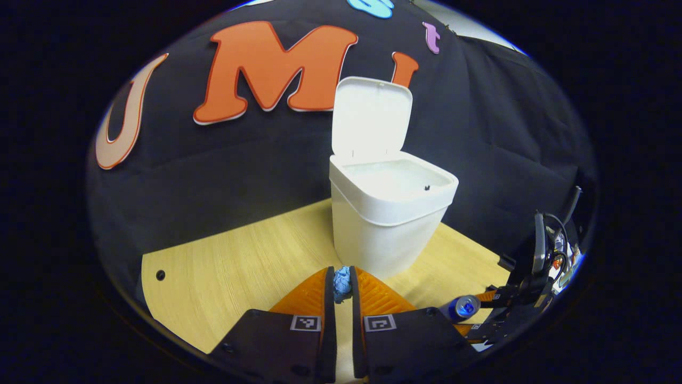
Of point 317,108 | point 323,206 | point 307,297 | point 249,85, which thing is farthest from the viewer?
point 323,206

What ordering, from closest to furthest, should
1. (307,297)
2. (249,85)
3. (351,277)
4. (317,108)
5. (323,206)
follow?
(307,297), (351,277), (249,85), (317,108), (323,206)

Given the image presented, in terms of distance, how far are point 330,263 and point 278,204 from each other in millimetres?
272

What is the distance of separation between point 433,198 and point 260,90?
412mm

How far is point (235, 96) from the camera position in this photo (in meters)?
0.249

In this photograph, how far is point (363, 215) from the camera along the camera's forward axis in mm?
232

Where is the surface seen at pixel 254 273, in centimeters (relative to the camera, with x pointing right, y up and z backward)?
(-23.4, -24.1, -37.5)

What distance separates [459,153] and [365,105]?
0.644 m

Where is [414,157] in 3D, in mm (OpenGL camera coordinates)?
(179, 105, -376)

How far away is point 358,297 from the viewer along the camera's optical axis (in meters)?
0.080

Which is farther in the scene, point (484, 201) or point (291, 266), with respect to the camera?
point (484, 201)

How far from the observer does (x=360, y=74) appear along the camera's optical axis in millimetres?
376

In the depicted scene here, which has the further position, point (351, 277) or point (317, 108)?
point (317, 108)

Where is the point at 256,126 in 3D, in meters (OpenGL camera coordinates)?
(-0.195, 0.181, -0.332)

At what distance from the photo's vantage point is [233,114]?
273mm

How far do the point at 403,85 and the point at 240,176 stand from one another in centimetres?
65.0

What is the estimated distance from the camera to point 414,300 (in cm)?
32.8

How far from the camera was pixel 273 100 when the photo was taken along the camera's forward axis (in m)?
0.309

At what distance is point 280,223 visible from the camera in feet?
1.858

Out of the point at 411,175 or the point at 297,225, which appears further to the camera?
the point at 297,225

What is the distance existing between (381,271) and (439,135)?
792 millimetres

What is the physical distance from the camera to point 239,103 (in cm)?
26.5

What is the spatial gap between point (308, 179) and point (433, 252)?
0.498 metres
